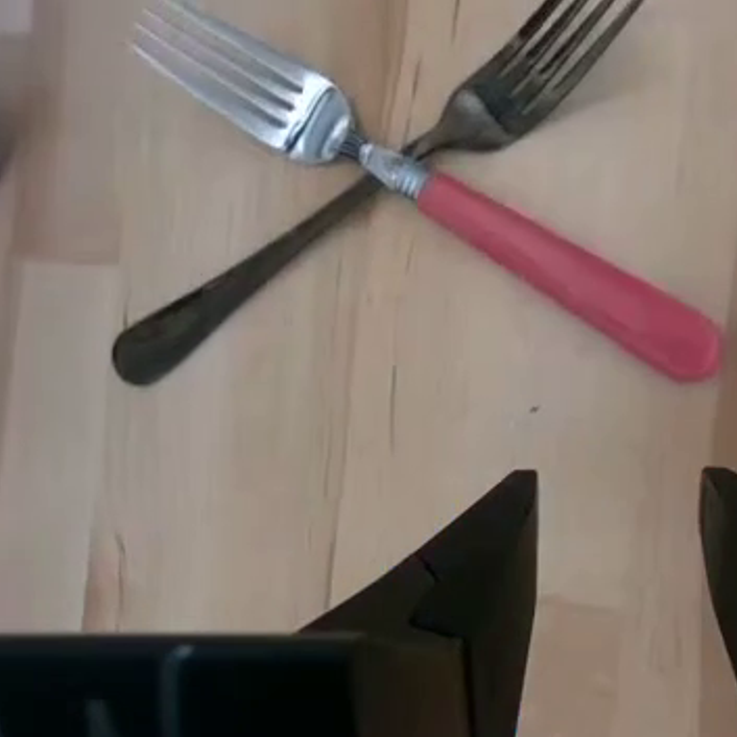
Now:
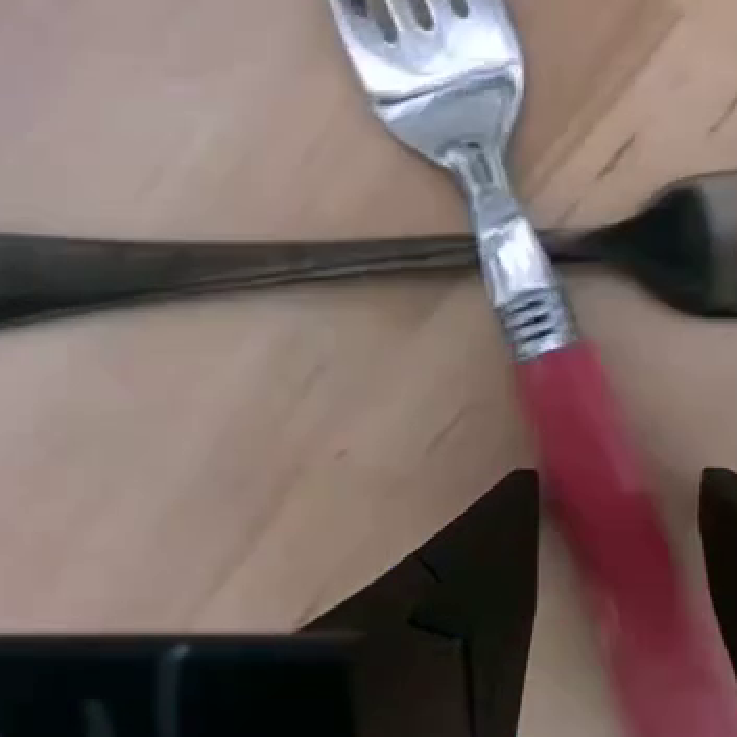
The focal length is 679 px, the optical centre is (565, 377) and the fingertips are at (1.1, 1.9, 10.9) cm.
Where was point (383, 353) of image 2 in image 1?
[362, 245]
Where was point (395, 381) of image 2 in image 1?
[374, 253]
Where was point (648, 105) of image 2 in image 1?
[416, 43]
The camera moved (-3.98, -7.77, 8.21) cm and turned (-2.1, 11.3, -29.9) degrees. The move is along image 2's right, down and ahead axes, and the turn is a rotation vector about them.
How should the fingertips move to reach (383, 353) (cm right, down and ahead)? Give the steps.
Match in image 1: (362, 245)
Lens distortion: small
With the camera's turn undone = (362, 245) rotated by (2.1, -11.3, 29.9) degrees = (319, 83)
Shift in y = 83 - 353 = -270 px
Pixels from centre = 83 - 377 = -294 px
Depth = (focal length * move down - pixels from centre * move ahead) / shift = (679 * (-7.77) - (-294) * 8.21) / (-270) = (-5275.83 - (-2413.74)) / (-270) = -2862.09 / (-270) = 10.6 cm
Right of the camera = (x - centre x) * depth / focal length = (383 - 565) * 10.6 / 679 = -2.8 cm
Down from the camera = (y - centre y) * depth / focal length = (353 - 377) * 10.6 / 679 = -0.4 cm
Offset = (right, down, depth) - fingertips = (-2.8, -0.4, 10.6) - (1.1, 1.9, 10.9) = (-3.9, -2.3, -0.3) cm
Is that point where the fingertips would close? no
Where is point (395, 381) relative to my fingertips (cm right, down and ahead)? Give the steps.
Match in image 1: (374, 253)
Lens distortion: small
With the camera's turn undone = (374, 253) rotated by (2.1, -11.3, 29.9) degrees = (327, 98)
Shift in y = 98 - 381 = -283 px
Pixels from centre = 98 - 377 = -279 px
Depth = (focal length * move down - pixels from centre * move ahead) / shift = (679 * (-7.77) - (-279) * 8.21) / (-283) = (-5275.83 - (-2290.59)) / (-283) = -2985.24 / (-283) = 10.5 cm
Right of the camera = (x - centre x) * depth / focal length = (395 - 565) * 10.5 / 679 = -2.6 cm
Down from the camera = (y - centre y) * depth / focal length = (381 - 377) * 10.5 / 679 = 0.1 cm
Offset = (right, down, depth) - fingertips = (-2.6, 0.1, 10.5) - (1.1, 1.9, 10.9) = (-3.7, -1.8, -0.4) cm
Is that point where the fingertips would close? maybe
